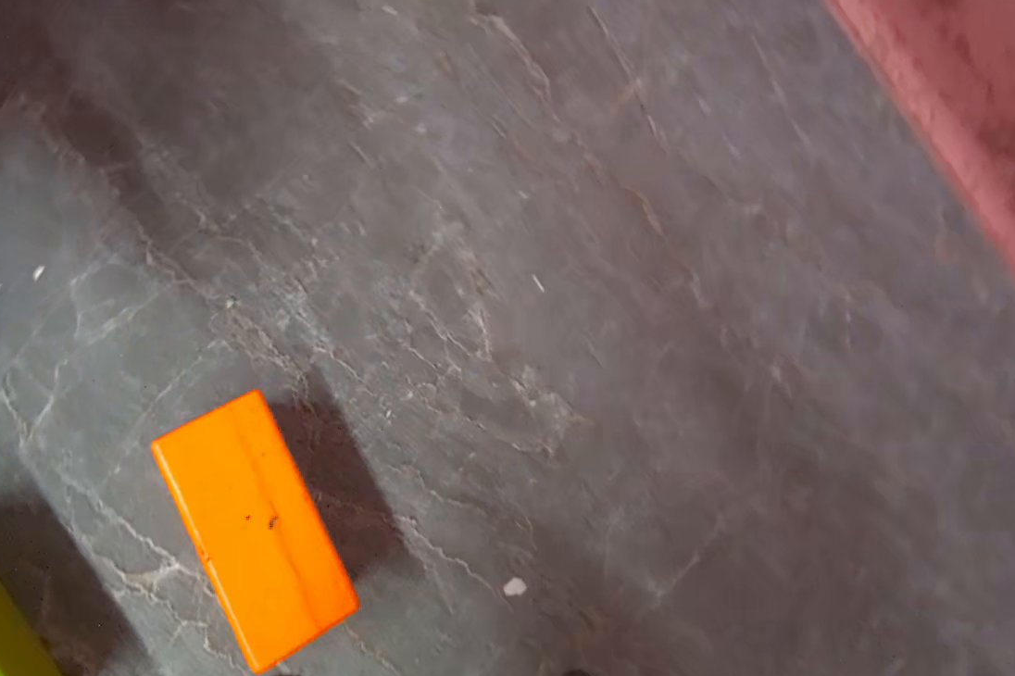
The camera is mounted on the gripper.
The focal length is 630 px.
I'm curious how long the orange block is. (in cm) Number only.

5.9

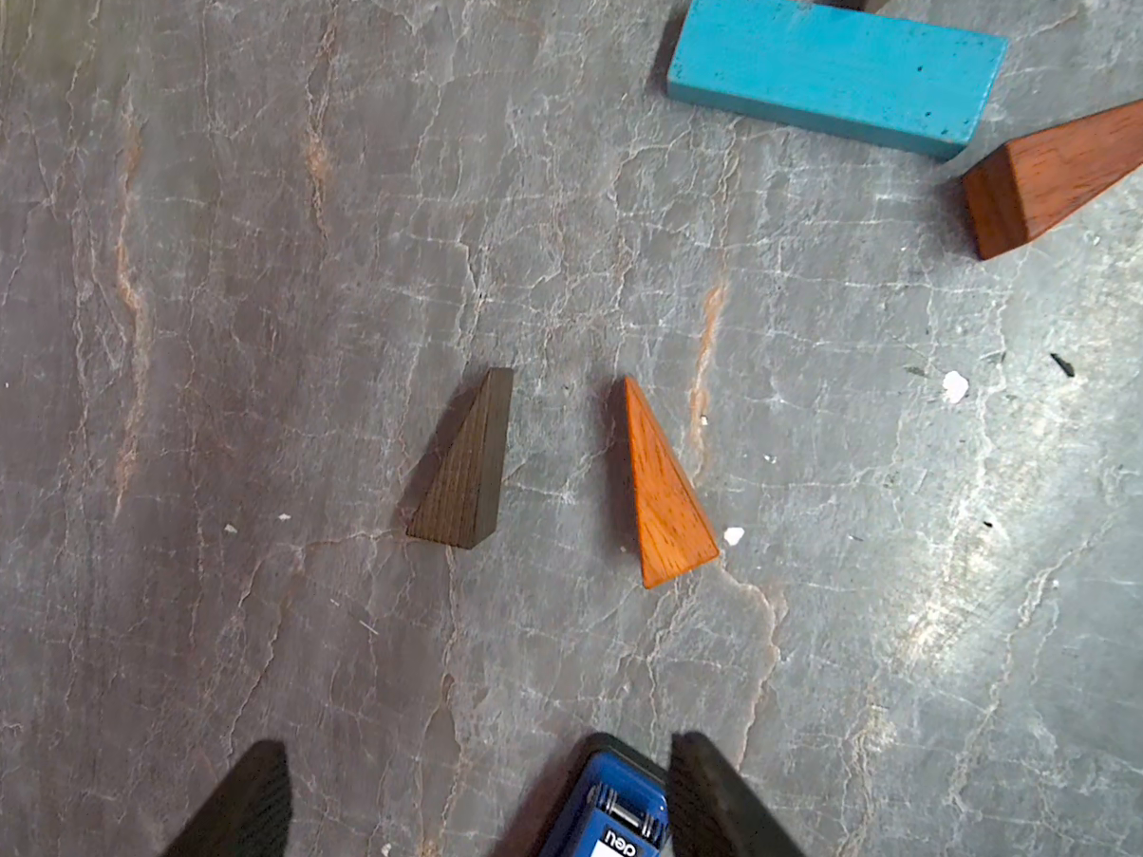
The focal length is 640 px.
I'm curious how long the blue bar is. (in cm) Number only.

8.9

